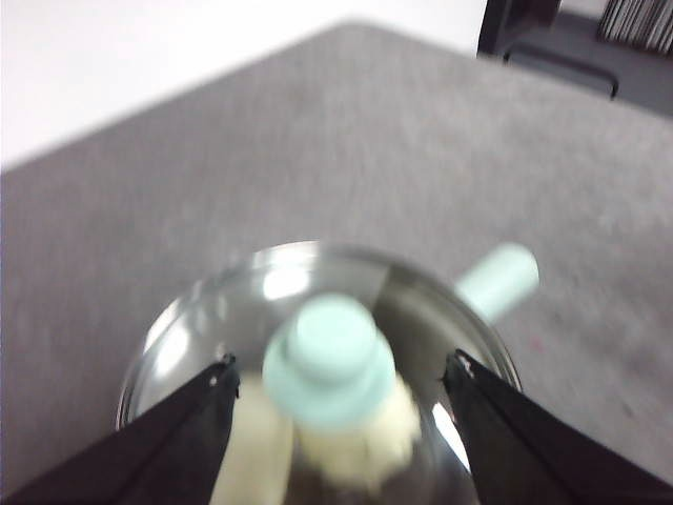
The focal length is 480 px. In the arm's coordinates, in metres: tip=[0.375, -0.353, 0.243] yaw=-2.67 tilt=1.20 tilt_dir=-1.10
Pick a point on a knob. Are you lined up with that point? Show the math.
Knob: at (327, 358)
Where the gripper would land if lowered straight down: (343, 436)
Offset right in the image ≈ -0.006 m
Offset up in the image ≈ 0.014 m
Image right, in the arm's axes = (cos(yaw), sin(yaw)) = (cos(-2.67), sin(-2.67)) = (-0.891, -0.454)
Image up, in the arm's axes = (-sin(yaw), cos(yaw)) = (0.454, -0.891)
Move = offset right × image right + offset up × image up = -0.006 × (-0.891, -0.454) + 0.014 × (0.454, -0.891) = (0.012, -0.010) m
New position = tip + move = (0.375, -0.353) + (0.012, -0.010) = (0.387, -0.363) m
Length of the move = √(0.012² + (-0.010)²) = 0.016 m
Lined up (within 0.02 m)? 0.016 < 0.02, so yes
